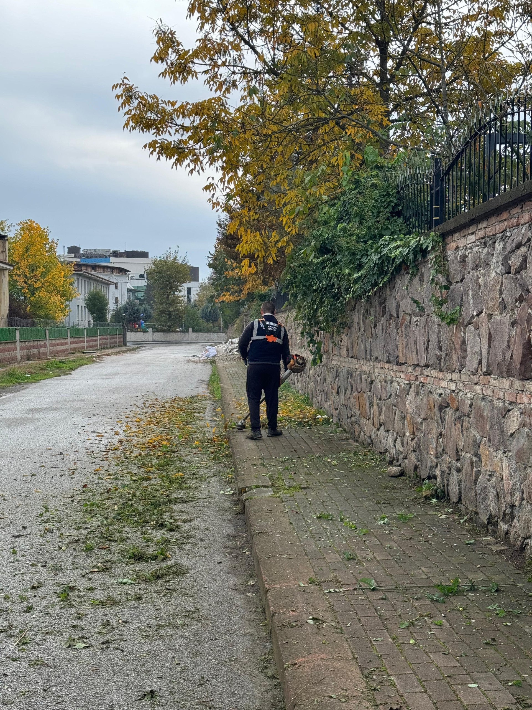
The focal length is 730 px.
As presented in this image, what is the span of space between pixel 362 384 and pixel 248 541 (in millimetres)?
4052

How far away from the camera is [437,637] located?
3613 mm

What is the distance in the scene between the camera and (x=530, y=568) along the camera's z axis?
457 centimetres

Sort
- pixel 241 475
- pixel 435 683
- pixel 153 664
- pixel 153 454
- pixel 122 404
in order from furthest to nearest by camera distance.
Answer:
1. pixel 122 404
2. pixel 153 454
3. pixel 241 475
4. pixel 153 664
5. pixel 435 683

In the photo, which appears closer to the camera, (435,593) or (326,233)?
(435,593)

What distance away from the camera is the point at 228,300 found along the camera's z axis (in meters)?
36.9

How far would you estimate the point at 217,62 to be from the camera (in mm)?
12102

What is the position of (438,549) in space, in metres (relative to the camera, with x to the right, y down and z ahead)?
(1.20, 1.35, 5.09)

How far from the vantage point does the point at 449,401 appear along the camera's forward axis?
6.35 metres

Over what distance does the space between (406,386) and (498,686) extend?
4685mm

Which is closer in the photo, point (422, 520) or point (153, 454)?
point (422, 520)

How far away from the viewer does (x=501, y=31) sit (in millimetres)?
12625

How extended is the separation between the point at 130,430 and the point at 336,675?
9.09 meters

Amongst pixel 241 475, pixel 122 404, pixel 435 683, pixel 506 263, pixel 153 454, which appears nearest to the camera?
pixel 435 683

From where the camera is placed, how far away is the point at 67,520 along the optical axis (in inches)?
254

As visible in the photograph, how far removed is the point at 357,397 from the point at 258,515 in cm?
400

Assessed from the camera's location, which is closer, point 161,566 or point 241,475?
point 161,566

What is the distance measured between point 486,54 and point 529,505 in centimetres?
1074

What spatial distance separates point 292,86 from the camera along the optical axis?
11.0 metres

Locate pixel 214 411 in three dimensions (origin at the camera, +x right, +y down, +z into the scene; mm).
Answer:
(-1069, 1166, 15016)

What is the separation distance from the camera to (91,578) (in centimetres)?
499

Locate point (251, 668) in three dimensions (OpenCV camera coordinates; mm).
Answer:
(-75, 1592, 3705)

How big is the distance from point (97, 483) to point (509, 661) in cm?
549
